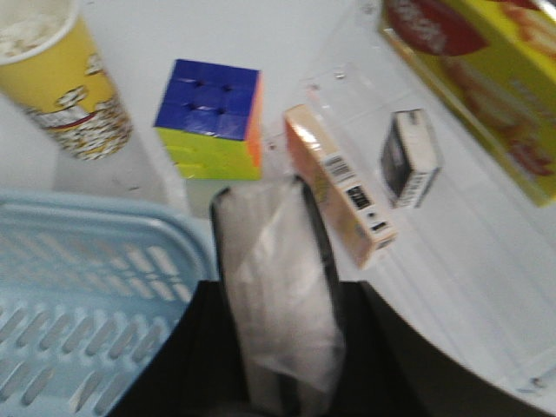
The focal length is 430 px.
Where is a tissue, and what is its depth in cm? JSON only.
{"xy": [278, 261], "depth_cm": 10.1}
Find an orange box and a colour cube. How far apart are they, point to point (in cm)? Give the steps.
Orange box: pixel (340, 182), depth ~ 37.7 cm
Colour cube: pixel (212, 117), depth ~ 40.5 cm
Difference in the image plane ~ 13.2 cm
Depth difference = 40.5 - 37.7 = 2.8 cm
Total distance = sqrt(difference in the image plane**2 + depth difference**2) = sqrt(13.2**2 + 2.8**2) = 13.5 cm
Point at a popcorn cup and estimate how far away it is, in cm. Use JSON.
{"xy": [61, 79], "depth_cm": 36.7}
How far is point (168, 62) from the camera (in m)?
0.546
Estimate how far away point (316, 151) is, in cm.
39.2
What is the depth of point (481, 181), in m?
0.475
